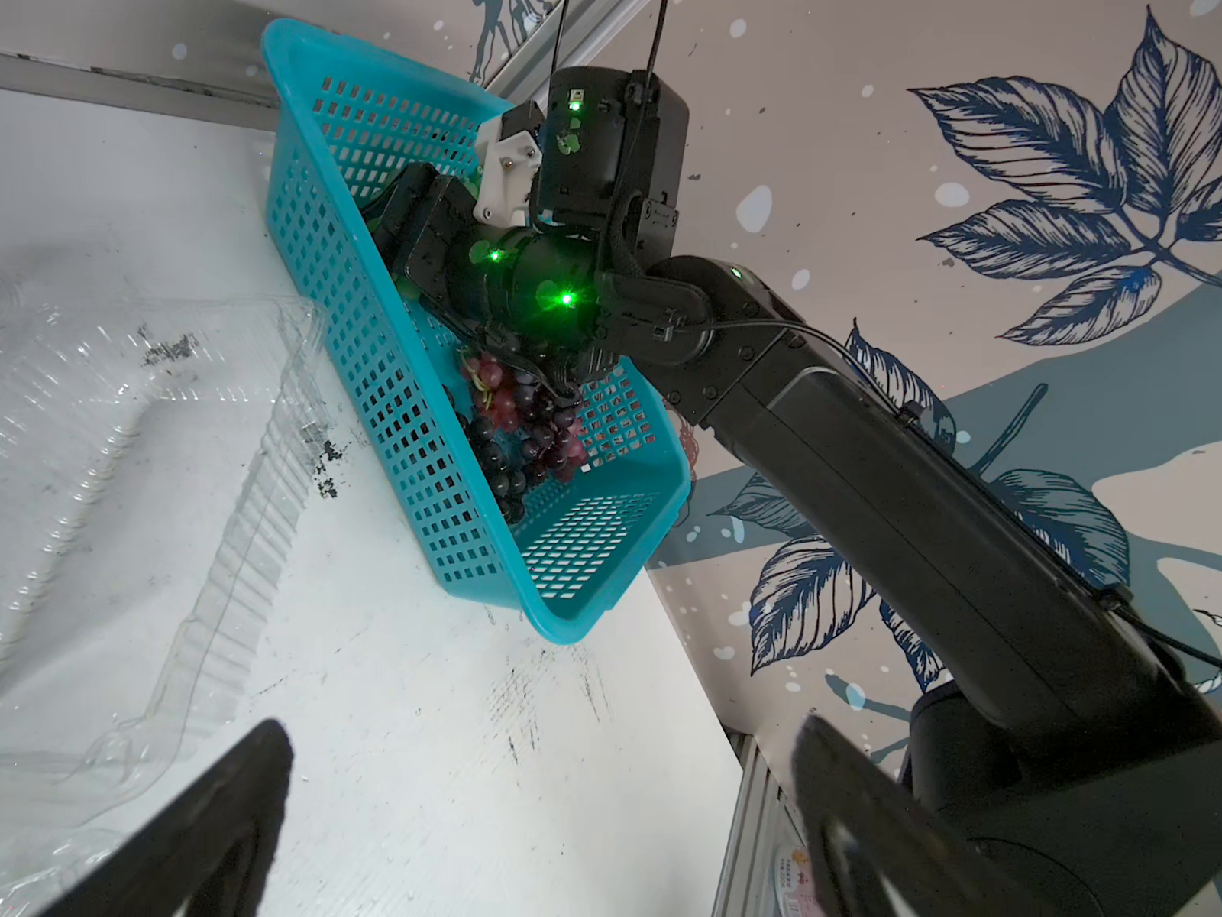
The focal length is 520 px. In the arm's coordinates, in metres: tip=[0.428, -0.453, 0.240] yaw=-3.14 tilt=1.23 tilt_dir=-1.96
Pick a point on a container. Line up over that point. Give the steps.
Container: at (60, 472)
Where the gripper would land: (163, 780)
Offset right in the picture ≈ -0.080 m
Offset up in the picture ≈ 0.106 m
Picture right, in the arm's axes = (cos(yaw), sin(yaw)) = (cos(-3.14), sin(-3.14)) = (-1.000, -0.002)
Picture up, in the arm's axes = (-sin(yaw), cos(yaw)) = (0.002, -1.000)
Move = offset right × picture right + offset up × picture up = -0.080 × (-1.000, -0.002) + 0.106 × (0.002, -1.000) = (0.080, -0.106) m
New position = tip + move = (0.428, -0.453) + (0.080, -0.106) = (0.508, -0.559) m
Length of the move = √(0.080² + (-0.106)²) = 0.133 m
Lined up to begin with (within 0.02 m)? 0.133 ≥ 0.02, so no
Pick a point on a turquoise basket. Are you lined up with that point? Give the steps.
Turquoise basket: at (376, 112)
Where the gripper would land: (163, 780)
Offset right in the picture ≈ -0.027 m (measured parallel to the ground, though from here the point appears right of the landing spot)
Offset up in the picture ≈ 0.355 m
Picture right, in the arm's axes = (cos(yaw), sin(yaw)) = (cos(-3.14), sin(-3.14)) = (-1.000, -0.002)
Picture up, in the arm's axes = (-sin(yaw), cos(yaw)) = (0.002, -1.000)
Move = offset right × picture right + offset up × picture up = -0.027 × (-1.000, -0.002) + 0.355 × (0.002, -1.000) = (0.028, -0.355) m
New position = tip + move = (0.428, -0.453) + (0.028, -0.355) = (0.456, -0.808) m
Length of the move = √(0.028² + (-0.355)²) = 0.356 m
Lined up (within 0.02 m)? 0.356 ≥ 0.02, so no
